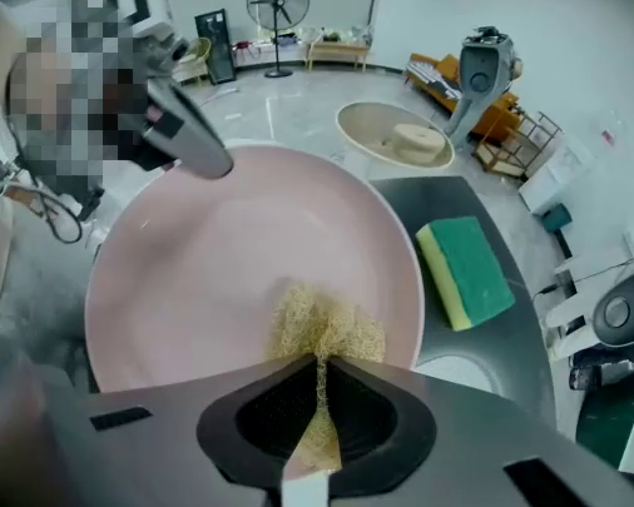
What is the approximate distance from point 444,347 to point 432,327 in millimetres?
19

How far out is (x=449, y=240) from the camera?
13.1 centimetres

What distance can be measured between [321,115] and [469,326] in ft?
6.46

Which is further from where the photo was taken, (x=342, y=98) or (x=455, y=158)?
(x=342, y=98)

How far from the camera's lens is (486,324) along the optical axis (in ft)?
0.42

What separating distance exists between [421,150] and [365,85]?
2237 mm

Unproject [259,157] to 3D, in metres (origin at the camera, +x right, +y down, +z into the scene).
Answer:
(-0.050, -0.084, 0.154)

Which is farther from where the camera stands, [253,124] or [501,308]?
[253,124]

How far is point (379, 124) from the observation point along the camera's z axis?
1.04 metres

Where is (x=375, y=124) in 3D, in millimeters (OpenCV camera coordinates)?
(356, -819, 1037)

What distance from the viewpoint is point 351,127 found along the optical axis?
37.59 inches

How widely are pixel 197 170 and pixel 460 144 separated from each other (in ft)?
6.98

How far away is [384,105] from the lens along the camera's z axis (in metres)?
0.88

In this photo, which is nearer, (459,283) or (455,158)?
(459,283)

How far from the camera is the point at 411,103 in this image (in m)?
1.83

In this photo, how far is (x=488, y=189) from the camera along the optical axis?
1.25 meters

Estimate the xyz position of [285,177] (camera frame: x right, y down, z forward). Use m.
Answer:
(-0.029, -0.068, 0.163)

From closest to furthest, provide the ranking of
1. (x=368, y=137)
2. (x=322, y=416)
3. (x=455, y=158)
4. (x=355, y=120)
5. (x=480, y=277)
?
(x=322, y=416), (x=480, y=277), (x=355, y=120), (x=368, y=137), (x=455, y=158)

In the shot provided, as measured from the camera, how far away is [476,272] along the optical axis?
4.70 inches

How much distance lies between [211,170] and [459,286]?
0.719ft

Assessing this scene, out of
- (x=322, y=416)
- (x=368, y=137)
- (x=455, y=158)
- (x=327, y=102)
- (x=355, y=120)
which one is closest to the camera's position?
(x=322, y=416)

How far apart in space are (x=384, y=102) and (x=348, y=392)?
2.59 metres

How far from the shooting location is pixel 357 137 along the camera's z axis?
3.632 ft
